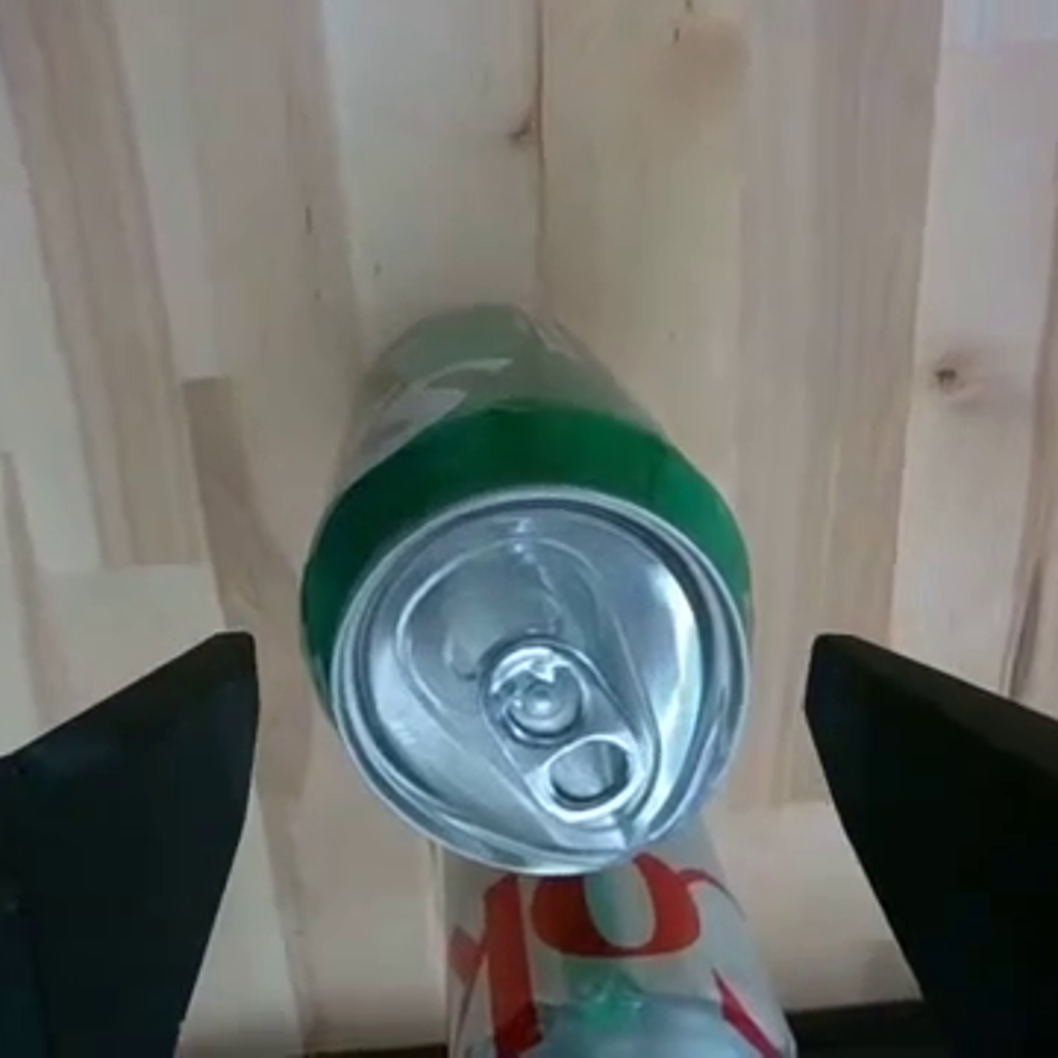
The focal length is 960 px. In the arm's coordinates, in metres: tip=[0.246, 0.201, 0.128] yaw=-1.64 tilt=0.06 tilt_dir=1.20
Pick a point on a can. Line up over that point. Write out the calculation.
Can: at (527, 556)
Where the gripper would land: (557, 649)
Error right in the picture ≈ -0.004 m
Error up in the picture ≈ 0.011 m
Picture right, in the arm's axes = (cos(yaw), sin(yaw)) = (cos(-1.64), sin(-1.64)) = (-0.069, -0.998)
Picture up, in the arm's axes = (-sin(yaw), cos(yaw)) = (0.998, -0.069)
Move = error right × picture right + error up × picture up = -0.004 × (-0.069, -0.998) + 0.011 × (0.998, -0.069) = (0.011, 0.003) m
New position = tip + move = (0.246, 0.201) + (0.011, 0.003) = (0.257, 0.204) m
Length of the move = √(0.011² + 0.003²) = 0.011 m
Lined up to begin with (within 0.02 m)? 0.011 < 0.02, so yes
